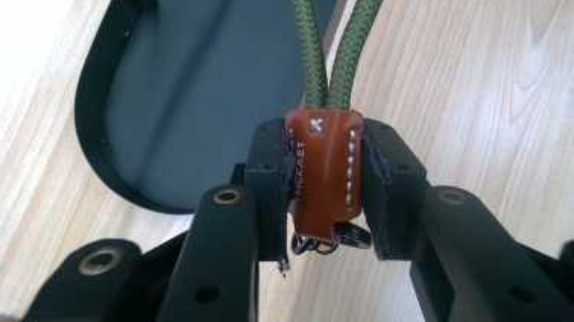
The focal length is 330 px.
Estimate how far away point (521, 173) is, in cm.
26.0
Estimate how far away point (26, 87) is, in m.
0.260
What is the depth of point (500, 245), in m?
0.061
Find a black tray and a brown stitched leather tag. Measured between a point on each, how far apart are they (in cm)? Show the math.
Black tray: at (192, 72), depth ≈ 26.3 cm
Brown stitched leather tag: at (321, 129), depth ≈ 9.5 cm
Difference across the image ≈ 10.9 cm
Depth difference = 26.3 - 9.5 = 16.8 cm
Total distance = sqrt(difference across the image^2 + depth difference^2) = sqrt(10.9^2 + 16.8^2) = 20.0 cm
